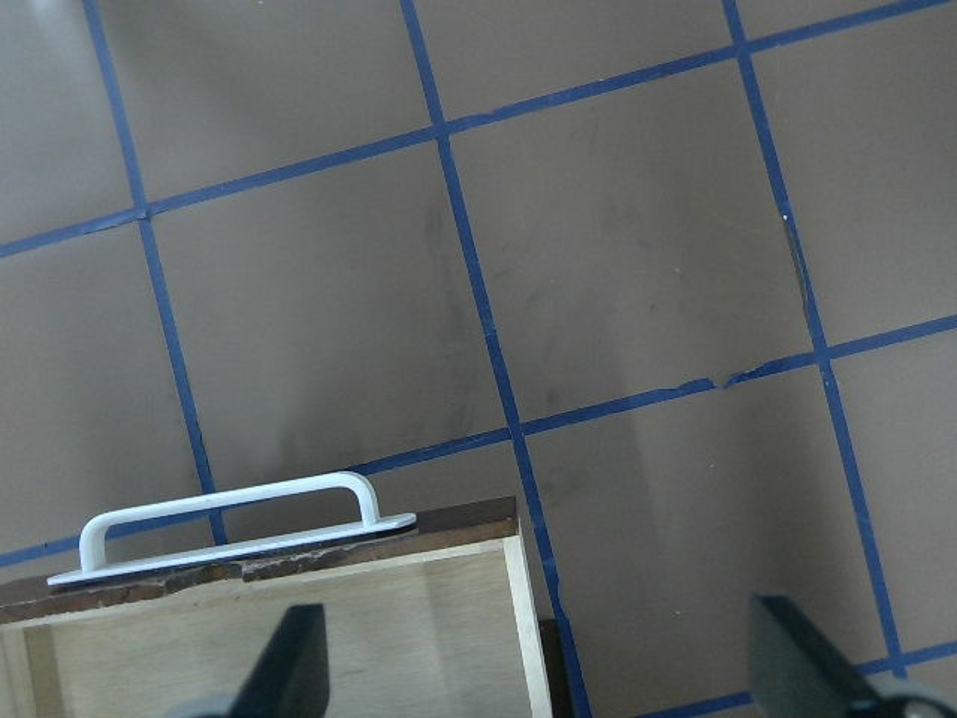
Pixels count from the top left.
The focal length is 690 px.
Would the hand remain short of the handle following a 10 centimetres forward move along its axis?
yep
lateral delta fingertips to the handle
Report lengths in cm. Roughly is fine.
9 centimetres to the left or so.
